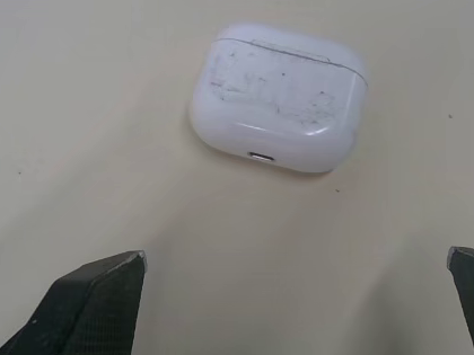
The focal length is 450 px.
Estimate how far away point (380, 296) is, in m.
0.131
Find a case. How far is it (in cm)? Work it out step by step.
Pixel: (279, 97)
Endpoints: (199, 77), (360, 118)
Span in the image = sqrt((360 - 199)^2 + (118 - 77)^2) = 166 px
Real span: about 4.8 cm
Distance from the camera = focal length * real span / span in the image = 450 * 4.8 / 166 = 13.0 cm
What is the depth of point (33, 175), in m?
0.137
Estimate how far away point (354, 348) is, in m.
0.125
